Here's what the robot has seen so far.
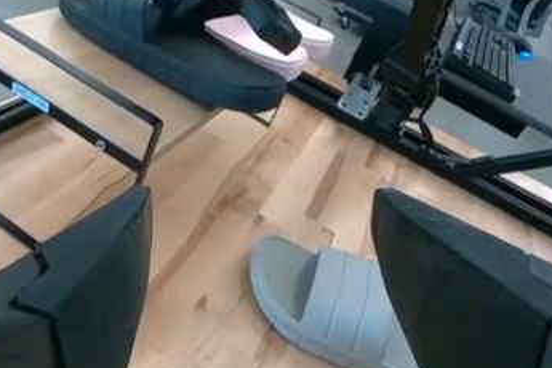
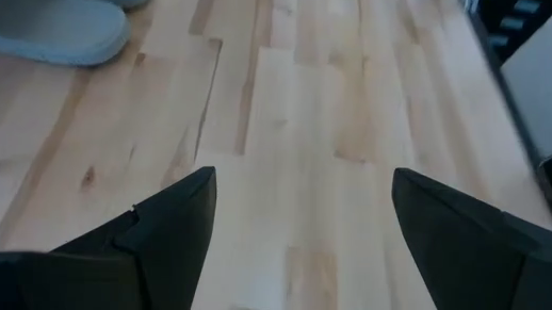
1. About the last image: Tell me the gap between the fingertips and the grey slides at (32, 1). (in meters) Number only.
0.430
